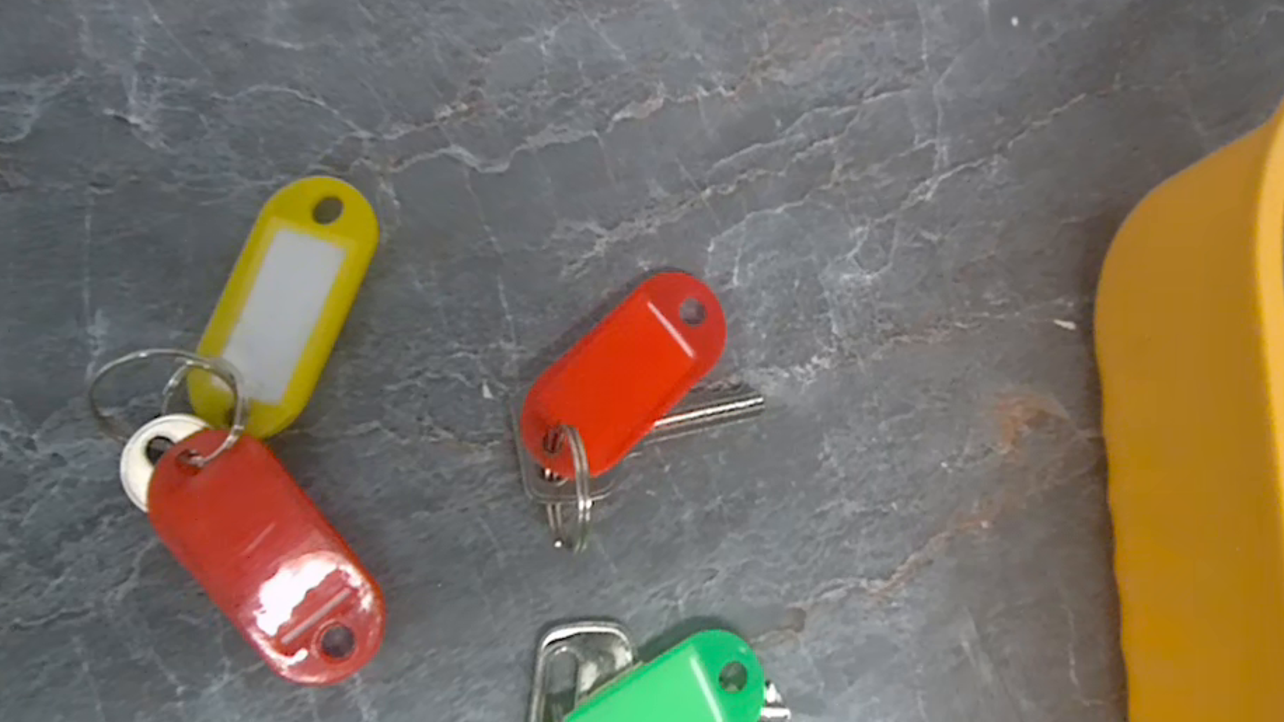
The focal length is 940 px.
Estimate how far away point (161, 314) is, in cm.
17.3
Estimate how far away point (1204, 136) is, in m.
0.249
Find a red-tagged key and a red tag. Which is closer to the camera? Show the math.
Red-tagged key: pixel (639, 362), depth ≈ 19.4 cm
Red tag: pixel (247, 530), depth ≈ 16.5 cm
Comparison: 16.5 < 19.4
Closer to the camera: red tag
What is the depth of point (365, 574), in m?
0.171
